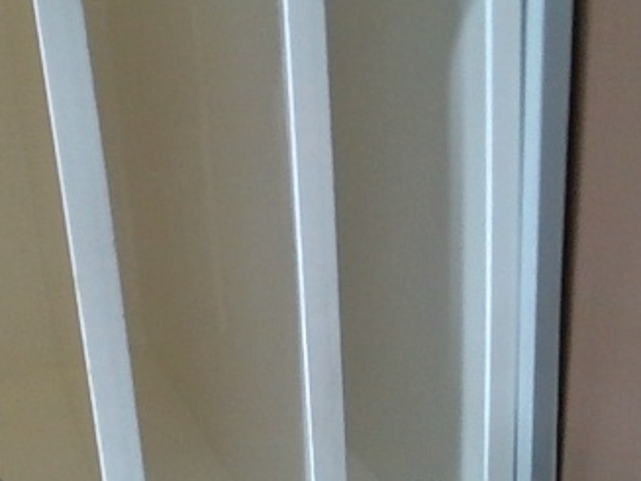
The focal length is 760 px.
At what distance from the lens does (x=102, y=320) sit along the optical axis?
0.199 m

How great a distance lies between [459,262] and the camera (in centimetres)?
28.0

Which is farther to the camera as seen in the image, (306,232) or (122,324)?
(306,232)

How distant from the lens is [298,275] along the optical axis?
23.4 cm

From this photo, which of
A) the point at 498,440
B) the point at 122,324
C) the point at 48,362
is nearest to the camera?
the point at 122,324

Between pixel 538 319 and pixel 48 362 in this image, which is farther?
pixel 48 362

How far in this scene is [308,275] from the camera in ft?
0.759

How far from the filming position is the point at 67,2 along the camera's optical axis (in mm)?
180

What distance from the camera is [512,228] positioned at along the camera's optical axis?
26.0 cm

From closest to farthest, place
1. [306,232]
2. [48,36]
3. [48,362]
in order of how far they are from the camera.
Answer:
1. [48,36]
2. [306,232]
3. [48,362]

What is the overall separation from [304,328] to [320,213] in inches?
1.46

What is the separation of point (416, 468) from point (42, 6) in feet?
0.797

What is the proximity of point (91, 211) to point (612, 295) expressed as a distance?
6.39 inches

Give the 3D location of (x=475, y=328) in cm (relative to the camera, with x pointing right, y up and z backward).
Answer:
(5.4, -3.1, -27.7)

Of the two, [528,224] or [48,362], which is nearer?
[528,224]

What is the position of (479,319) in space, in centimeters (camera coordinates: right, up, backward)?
(5.5, -2.8, -27.3)

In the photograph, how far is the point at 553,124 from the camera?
249 mm

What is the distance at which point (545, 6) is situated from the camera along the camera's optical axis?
9.35 inches

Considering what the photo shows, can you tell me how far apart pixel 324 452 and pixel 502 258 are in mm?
88

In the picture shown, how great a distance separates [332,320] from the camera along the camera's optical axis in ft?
0.777

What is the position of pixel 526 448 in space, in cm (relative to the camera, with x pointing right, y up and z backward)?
(7.3, -7.4, -27.8)

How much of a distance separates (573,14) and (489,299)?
96 mm

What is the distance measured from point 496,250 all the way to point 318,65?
0.299 feet
